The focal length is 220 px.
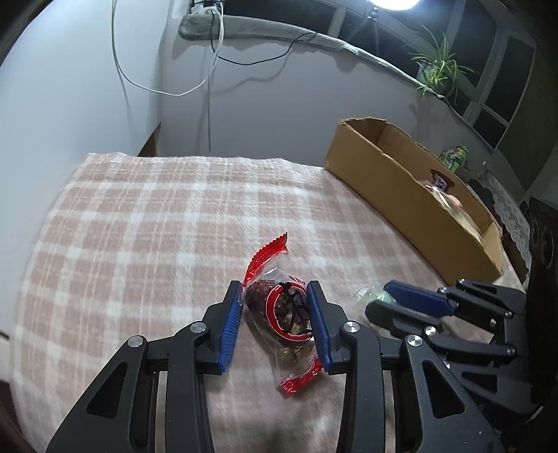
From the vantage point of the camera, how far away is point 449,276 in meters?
0.173

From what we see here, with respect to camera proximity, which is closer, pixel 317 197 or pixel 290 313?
pixel 290 313

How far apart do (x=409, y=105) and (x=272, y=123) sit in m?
0.492

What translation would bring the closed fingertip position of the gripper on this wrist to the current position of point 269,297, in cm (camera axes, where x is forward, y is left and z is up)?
(-2.9, 0.3, 0.3)

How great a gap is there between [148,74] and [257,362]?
547 millimetres

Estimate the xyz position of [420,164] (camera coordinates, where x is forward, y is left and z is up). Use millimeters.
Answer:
(283, -240, 112)

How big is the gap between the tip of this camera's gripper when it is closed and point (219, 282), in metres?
0.036

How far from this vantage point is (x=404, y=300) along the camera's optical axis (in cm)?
13.4

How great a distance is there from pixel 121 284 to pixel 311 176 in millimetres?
208

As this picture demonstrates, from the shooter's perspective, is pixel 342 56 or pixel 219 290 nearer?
pixel 219 290

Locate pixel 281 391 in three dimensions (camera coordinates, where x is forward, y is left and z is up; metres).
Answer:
(0.098, -0.004, -0.091)

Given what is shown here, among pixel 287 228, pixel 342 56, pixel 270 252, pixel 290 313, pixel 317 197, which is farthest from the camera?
pixel 342 56

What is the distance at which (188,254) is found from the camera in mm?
140

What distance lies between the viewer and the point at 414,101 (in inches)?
20.70

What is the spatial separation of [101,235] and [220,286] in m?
0.105

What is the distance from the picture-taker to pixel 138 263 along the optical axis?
125mm

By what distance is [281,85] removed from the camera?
48.8 centimetres

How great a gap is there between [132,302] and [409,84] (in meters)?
0.841

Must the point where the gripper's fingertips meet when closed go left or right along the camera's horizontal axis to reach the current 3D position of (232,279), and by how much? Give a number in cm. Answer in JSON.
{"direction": "left", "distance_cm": 2.8}

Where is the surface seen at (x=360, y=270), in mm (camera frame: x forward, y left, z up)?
(167, -71, -32)

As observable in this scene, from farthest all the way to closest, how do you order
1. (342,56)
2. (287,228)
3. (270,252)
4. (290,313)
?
(342,56) > (287,228) > (270,252) > (290,313)

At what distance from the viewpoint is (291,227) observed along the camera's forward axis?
177 millimetres

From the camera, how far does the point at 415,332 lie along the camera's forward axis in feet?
0.309

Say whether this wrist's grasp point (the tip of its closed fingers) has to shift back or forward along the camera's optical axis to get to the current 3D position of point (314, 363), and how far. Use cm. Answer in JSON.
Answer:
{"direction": "back", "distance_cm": 2.5}

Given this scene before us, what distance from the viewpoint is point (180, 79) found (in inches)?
16.61

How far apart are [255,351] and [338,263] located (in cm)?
9.3

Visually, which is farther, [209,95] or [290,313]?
[209,95]
